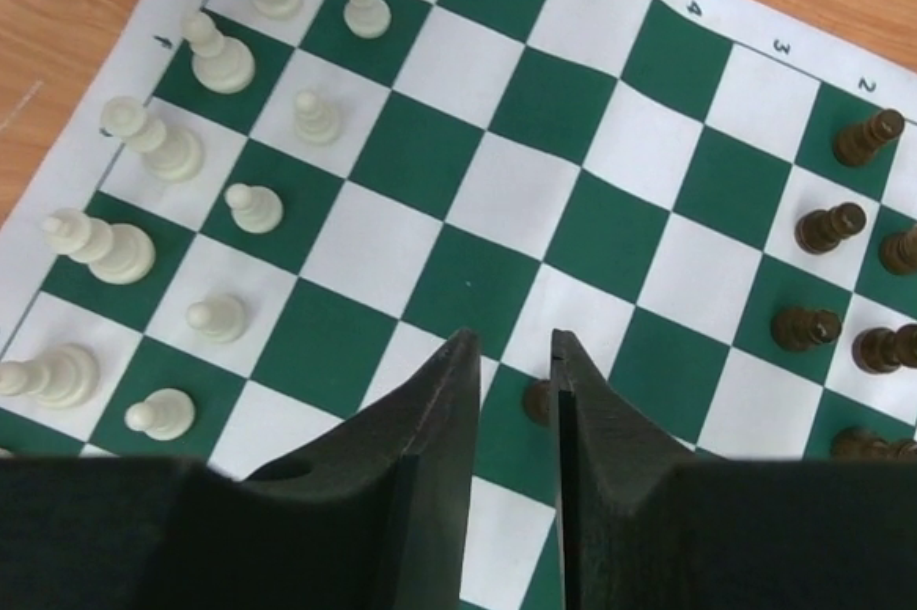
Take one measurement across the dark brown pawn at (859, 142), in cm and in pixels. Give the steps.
Real size ≈ 2.6 cm
Edge pixels: (835, 155), (903, 122)
Size in the image = √((903 - 835)² + (155 - 122)²) = 76 px
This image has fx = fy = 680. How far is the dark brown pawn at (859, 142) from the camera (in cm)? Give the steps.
Depth = focal length × real size / size in the image = 680 × 2.6 / 76 = 23.3 cm
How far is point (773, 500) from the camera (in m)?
0.032
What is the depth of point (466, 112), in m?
0.244
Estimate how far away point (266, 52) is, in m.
0.240
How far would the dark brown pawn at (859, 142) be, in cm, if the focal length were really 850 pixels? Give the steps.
Depth = focal length × real size / size in the image = 850 × 2.6 / 76 = 29.1 cm
